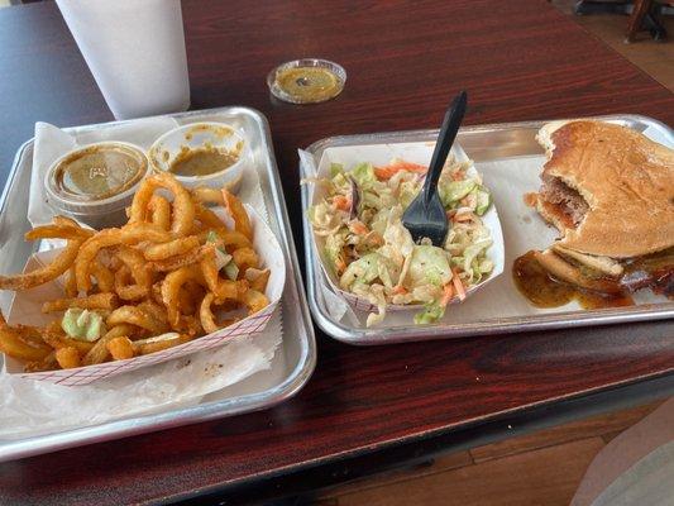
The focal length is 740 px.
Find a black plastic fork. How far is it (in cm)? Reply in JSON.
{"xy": [429, 197], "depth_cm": 49.5}
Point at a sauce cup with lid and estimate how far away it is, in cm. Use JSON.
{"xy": [96, 182], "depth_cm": 51.4}
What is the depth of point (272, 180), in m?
0.530
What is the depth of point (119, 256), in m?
0.437
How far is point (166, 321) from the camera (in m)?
0.426
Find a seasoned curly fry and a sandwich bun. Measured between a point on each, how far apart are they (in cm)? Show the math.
Seasoned curly fry: pixel (113, 240), depth ~ 43.5 cm
Sandwich bun: pixel (610, 187), depth ~ 49.4 cm
Gap across the image ~ 31.8 cm
Depth gap = 49.4 - 43.5 = 5.9 cm
Straight-line distance = sqrt(gap across the image**2 + depth gap**2) = sqrt(31.8**2 + 5.9**2) = 32.3 cm
